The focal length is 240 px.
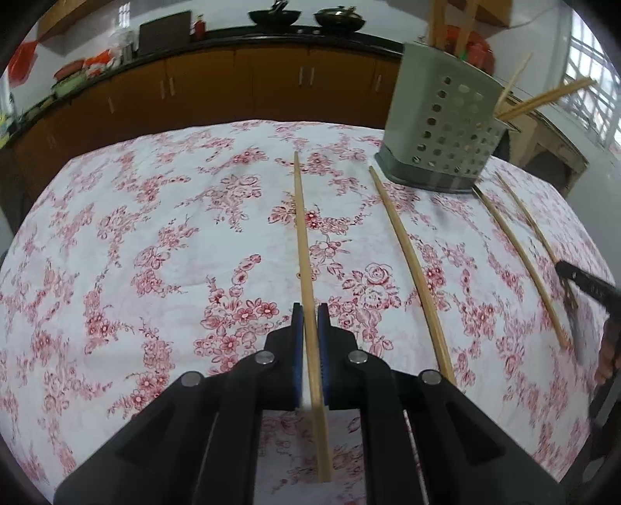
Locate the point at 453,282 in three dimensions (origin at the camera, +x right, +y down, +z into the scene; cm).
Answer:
(10.8, 2.2, 15.6)

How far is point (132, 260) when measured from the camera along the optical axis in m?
0.138

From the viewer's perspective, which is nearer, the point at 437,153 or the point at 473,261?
the point at 473,261

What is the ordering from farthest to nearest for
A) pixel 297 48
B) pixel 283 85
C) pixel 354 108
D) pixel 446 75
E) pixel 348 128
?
pixel 354 108, pixel 283 85, pixel 297 48, pixel 348 128, pixel 446 75

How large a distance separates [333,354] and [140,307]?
12.0 cm

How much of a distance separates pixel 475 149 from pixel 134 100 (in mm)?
1551

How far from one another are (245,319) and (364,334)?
2.65 inches

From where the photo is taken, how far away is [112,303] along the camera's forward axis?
0.115 m

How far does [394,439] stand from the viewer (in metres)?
0.044

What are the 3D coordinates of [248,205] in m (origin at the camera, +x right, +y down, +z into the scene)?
(-0.049, -0.038, 0.183)

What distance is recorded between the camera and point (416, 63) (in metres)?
0.142

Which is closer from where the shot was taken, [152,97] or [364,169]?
[364,169]

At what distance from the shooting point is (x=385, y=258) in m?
0.164

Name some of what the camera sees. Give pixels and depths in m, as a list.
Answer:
- floral tablecloth (155,241): 0.151 m
- grey-green perforated utensil holder (442,124): 0.171 m

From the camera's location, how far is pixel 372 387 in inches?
2.54

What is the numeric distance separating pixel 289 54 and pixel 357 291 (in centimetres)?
128.9

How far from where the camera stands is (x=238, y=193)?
7.53 inches

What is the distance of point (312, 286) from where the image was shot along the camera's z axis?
0.143 metres
